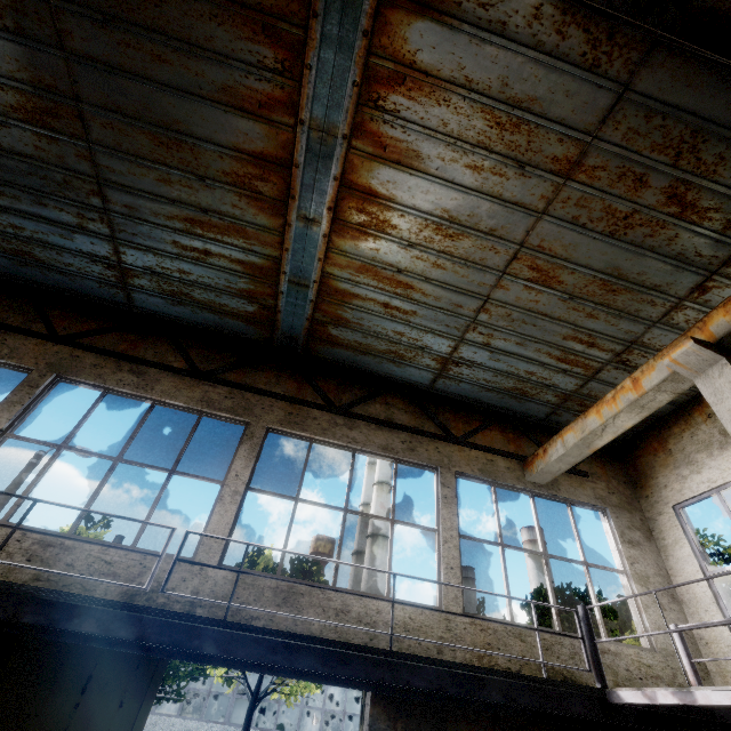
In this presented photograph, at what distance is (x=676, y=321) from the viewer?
6.85 metres

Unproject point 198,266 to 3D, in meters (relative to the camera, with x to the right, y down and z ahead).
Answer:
(-3.35, -1.98, 7.33)

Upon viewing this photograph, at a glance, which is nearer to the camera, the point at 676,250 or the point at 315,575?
the point at 676,250

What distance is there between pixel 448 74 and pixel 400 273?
3007 millimetres

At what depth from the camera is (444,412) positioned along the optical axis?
8.91 meters

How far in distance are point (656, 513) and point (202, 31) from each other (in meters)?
12.1

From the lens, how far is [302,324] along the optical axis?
819 centimetres

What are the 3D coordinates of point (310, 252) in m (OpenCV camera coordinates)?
(-1.04, -2.12, 6.87)

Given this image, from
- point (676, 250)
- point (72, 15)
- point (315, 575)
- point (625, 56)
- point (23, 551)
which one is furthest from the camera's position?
point (315, 575)

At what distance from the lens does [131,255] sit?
23.9ft

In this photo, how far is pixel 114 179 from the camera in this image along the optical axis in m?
6.21

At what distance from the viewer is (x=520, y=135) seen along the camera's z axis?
16.8 ft

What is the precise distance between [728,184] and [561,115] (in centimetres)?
266

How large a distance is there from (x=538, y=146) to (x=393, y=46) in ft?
7.75

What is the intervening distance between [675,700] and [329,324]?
7102mm

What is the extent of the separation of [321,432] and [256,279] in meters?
3.41

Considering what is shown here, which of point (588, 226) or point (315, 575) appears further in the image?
point (315, 575)

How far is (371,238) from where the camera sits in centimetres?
649

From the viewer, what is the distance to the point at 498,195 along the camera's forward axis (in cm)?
571

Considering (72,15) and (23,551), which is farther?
(23,551)

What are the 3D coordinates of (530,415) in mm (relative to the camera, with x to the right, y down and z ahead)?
(4216, 1269, 9336)

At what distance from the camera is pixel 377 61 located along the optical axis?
4.74 m

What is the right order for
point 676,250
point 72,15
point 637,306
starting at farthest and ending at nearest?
1. point 637,306
2. point 676,250
3. point 72,15
